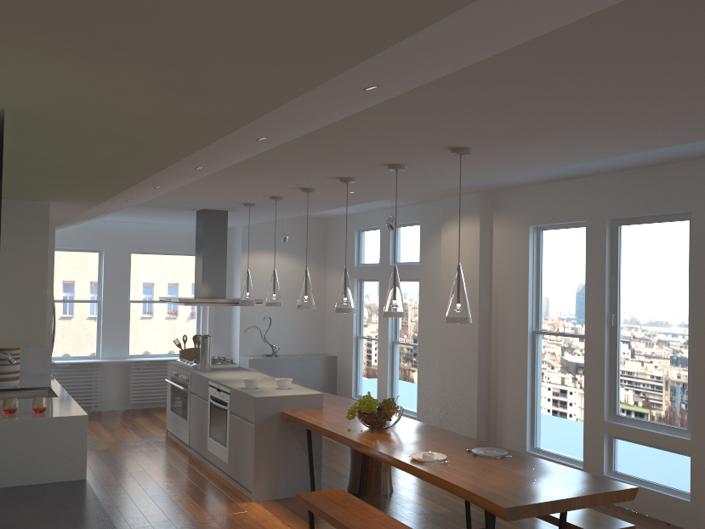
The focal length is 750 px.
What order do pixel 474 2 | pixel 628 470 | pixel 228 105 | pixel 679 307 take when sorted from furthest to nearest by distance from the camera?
pixel 628 470, pixel 679 307, pixel 228 105, pixel 474 2

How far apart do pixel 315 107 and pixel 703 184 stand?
3.85m

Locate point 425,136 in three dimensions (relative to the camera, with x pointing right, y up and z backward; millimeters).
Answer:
(384, 671, -3948)

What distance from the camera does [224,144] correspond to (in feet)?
10.1

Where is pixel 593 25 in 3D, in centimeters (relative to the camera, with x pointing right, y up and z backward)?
(72, 71, -223)

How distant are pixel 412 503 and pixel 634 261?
2653mm

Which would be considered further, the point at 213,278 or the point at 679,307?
the point at 213,278

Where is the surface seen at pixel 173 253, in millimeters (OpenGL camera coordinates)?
(-2515, 161, -10731)

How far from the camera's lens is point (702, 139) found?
3.83 metres

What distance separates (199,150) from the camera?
308cm

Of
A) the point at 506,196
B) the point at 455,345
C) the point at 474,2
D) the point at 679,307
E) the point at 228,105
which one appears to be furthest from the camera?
the point at 455,345

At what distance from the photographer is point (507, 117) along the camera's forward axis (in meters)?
3.47

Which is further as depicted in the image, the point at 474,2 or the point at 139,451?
the point at 139,451

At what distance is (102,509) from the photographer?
15.0 feet

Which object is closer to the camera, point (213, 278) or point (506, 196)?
point (506, 196)

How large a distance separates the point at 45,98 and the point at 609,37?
1714 millimetres

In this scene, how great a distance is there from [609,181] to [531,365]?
6.27ft

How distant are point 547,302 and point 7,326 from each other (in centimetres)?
454

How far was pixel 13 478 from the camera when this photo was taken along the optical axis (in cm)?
505

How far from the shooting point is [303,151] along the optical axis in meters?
4.50

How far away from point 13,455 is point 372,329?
5.61 meters

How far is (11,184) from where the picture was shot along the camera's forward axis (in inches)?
169

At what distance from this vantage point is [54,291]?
10.1 metres
